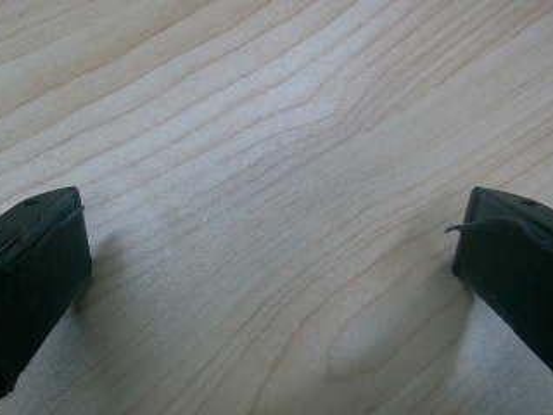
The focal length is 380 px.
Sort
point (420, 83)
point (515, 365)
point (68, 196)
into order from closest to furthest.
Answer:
point (68, 196), point (515, 365), point (420, 83)

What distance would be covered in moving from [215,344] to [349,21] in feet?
0.391

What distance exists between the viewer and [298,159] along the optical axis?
11.5 centimetres

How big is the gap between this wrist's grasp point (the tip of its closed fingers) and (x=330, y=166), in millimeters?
22

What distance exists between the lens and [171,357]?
0.297ft

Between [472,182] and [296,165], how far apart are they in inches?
2.07

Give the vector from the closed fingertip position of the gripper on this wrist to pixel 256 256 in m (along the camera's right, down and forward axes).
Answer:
(-0.006, 0.011, -0.010)

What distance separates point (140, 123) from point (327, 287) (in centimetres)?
7.5

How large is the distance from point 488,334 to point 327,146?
66mm

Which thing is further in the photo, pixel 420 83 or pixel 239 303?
pixel 420 83

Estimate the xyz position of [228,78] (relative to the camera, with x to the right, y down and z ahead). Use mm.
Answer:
(-16, -43, 124)

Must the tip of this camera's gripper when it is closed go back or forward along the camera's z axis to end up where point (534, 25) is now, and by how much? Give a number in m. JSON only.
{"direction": "forward", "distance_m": 0.032}

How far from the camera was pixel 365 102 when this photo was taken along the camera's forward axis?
0.410 ft

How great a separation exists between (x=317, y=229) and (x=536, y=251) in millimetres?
50

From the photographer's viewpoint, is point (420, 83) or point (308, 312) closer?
point (308, 312)

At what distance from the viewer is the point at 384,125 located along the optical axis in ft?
0.400

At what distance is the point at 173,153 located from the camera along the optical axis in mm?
112

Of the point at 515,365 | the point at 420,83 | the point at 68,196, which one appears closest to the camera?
the point at 68,196

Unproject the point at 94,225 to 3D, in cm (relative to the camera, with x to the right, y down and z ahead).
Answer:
(-5.1, 0.5, 10.2)

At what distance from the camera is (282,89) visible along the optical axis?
0.124 meters

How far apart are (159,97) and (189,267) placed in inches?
2.26

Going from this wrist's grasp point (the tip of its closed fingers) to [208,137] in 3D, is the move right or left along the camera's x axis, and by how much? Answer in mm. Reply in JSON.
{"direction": "left", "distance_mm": 21}

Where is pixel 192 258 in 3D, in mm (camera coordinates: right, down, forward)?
(-23, 14, 100)

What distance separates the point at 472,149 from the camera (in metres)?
0.121

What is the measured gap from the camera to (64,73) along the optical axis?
0.120 m

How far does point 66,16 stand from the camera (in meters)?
0.130
